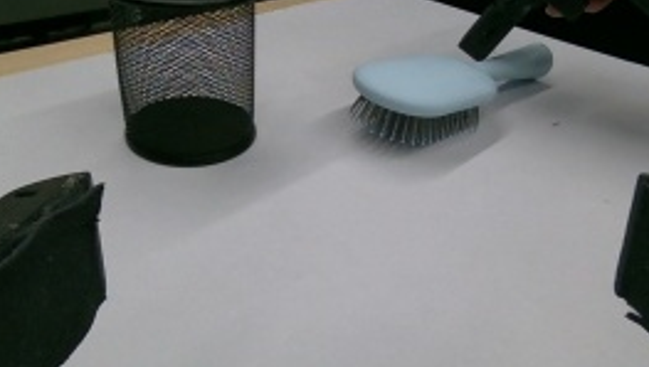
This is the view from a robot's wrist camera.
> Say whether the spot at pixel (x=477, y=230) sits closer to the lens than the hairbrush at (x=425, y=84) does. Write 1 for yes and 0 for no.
1
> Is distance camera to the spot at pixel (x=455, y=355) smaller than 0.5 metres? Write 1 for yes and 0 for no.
1
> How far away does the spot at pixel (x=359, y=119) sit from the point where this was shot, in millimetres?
The camera is 390 millimetres from the spot at pixel (x=359, y=119).
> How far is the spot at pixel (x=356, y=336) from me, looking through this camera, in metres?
About 0.226 metres.
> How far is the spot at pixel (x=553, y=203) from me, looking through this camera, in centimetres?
Roughly 32.2 centimetres.
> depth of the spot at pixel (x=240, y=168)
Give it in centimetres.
That's 32.5 centimetres.
